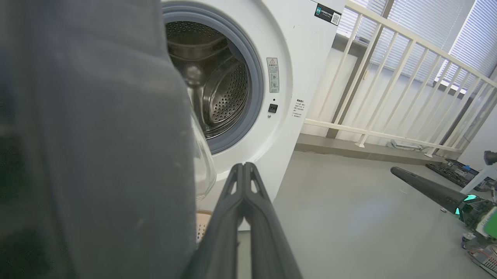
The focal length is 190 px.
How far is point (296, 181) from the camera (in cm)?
103.5
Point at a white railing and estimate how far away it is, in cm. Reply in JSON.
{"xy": [428, 136], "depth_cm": 164.9}
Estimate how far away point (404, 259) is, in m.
0.711
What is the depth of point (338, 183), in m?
1.120
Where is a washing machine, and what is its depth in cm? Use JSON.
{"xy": [249, 45], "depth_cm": 40.4}
